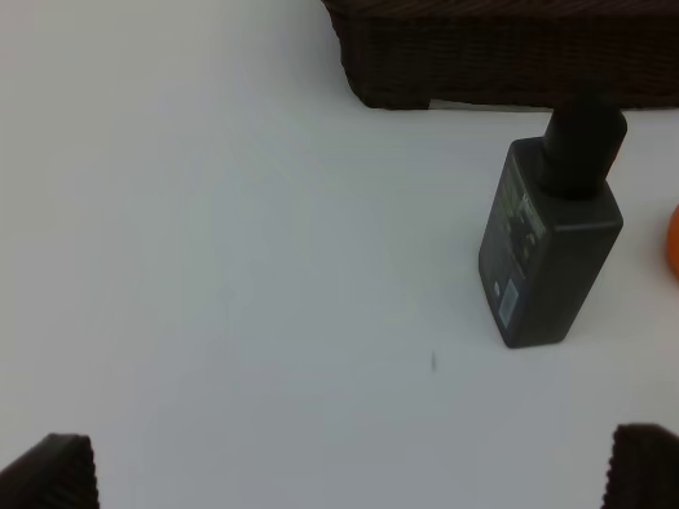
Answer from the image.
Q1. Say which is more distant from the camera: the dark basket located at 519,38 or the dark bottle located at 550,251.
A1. The dark basket sits farther back.

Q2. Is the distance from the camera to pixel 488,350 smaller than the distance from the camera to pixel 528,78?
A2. Yes

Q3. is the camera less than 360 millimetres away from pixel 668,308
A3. No

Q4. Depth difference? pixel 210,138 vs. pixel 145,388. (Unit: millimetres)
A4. My estimate is 126 millimetres.

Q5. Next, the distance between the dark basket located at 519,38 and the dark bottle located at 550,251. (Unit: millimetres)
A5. Best guess: 176 millimetres.

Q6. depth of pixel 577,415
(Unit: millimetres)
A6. 413 millimetres or so.

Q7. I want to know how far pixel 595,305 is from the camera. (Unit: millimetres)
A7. The camera is 459 millimetres from pixel 595,305.

